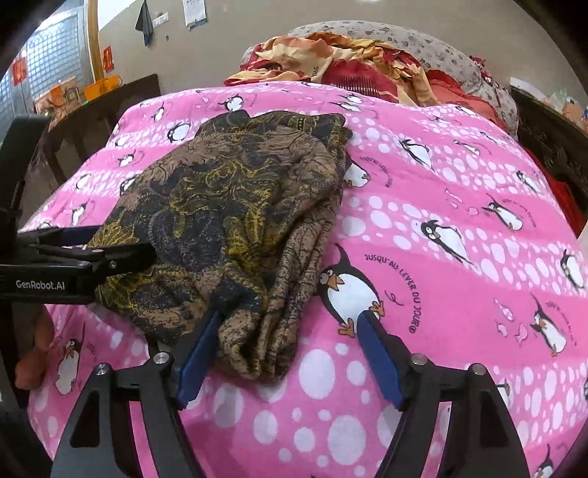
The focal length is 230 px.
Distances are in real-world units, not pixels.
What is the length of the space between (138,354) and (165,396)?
0.075 metres

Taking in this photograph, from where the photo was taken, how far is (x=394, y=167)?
21.4cm

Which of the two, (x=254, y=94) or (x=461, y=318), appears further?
(x=254, y=94)

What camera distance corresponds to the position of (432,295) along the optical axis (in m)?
0.120

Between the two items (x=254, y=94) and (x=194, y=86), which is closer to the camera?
(x=254, y=94)

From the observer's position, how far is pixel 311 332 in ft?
0.374

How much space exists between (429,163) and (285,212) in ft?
0.726

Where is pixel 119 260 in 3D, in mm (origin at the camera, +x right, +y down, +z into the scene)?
(-102, 4, 107)

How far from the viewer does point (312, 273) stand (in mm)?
126

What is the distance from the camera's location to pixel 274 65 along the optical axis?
1.760 feet

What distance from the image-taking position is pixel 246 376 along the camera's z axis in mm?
91

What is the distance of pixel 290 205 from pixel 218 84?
159.4 cm

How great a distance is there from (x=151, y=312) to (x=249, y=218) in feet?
0.264

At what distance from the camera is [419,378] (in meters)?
0.061

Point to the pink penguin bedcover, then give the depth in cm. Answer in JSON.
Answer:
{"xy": [441, 183], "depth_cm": 20.8}

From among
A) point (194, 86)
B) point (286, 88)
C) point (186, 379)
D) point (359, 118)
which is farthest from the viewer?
point (194, 86)

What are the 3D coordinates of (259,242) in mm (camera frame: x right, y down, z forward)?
(-16, -5, 119)

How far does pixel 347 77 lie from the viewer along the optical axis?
577mm
